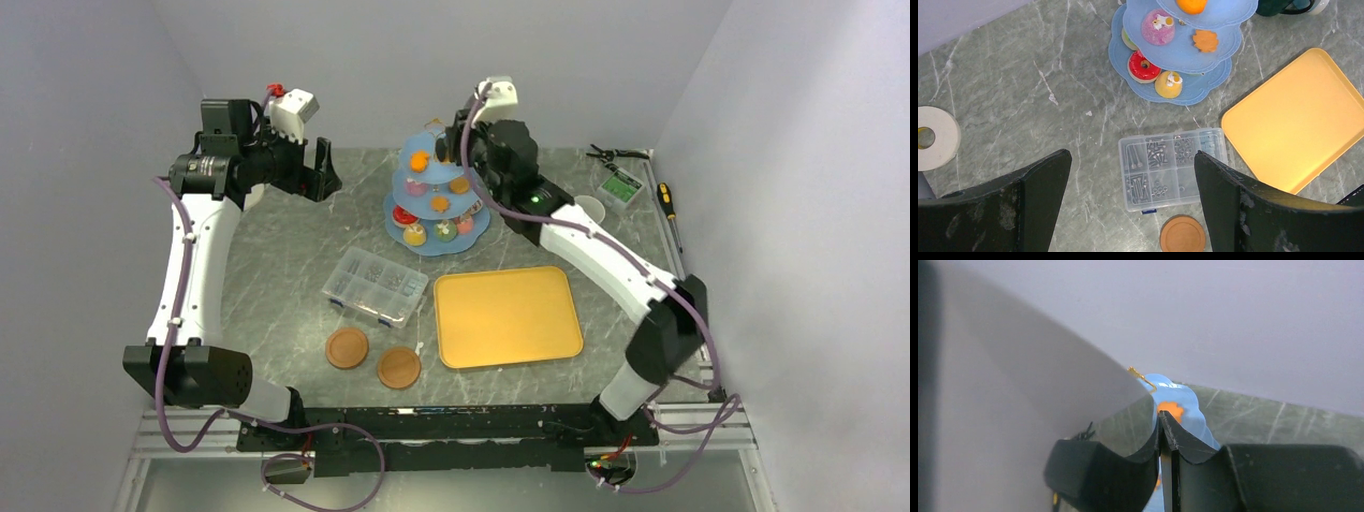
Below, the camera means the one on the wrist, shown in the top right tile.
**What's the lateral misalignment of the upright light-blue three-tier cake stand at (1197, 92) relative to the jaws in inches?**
right 4.7 inches

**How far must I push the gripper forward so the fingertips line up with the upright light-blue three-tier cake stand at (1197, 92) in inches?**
10.8 inches

